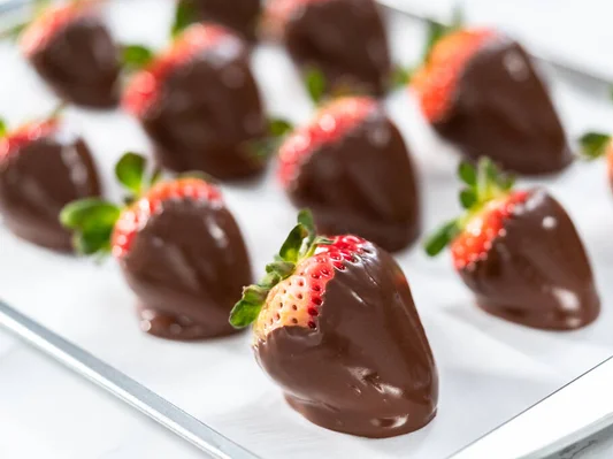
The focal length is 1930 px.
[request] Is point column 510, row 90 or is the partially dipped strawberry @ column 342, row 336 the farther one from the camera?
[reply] point column 510, row 90
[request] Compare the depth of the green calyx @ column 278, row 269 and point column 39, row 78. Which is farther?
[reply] point column 39, row 78
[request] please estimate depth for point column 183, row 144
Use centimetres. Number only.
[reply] 48.2
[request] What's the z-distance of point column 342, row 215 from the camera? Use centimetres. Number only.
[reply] 44.6
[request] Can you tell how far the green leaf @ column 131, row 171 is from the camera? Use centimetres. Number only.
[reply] 42.2
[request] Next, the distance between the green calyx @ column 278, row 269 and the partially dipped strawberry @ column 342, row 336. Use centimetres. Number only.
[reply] 1.8
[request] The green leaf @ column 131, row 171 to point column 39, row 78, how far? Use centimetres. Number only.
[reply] 11.2
